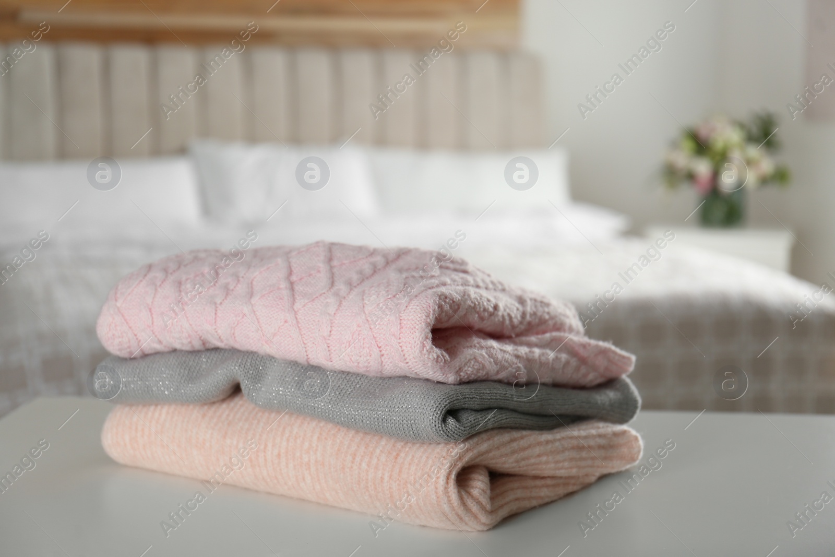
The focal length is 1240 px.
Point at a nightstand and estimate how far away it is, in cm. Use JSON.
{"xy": [736, 241], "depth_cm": 366.3}
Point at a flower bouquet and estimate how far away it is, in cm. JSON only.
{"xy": [726, 164], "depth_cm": 374.7}
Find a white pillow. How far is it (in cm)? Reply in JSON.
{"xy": [468, 179], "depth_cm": 357.3}
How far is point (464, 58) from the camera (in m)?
3.874
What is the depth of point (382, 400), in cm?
137.7
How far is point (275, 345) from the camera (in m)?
1.412
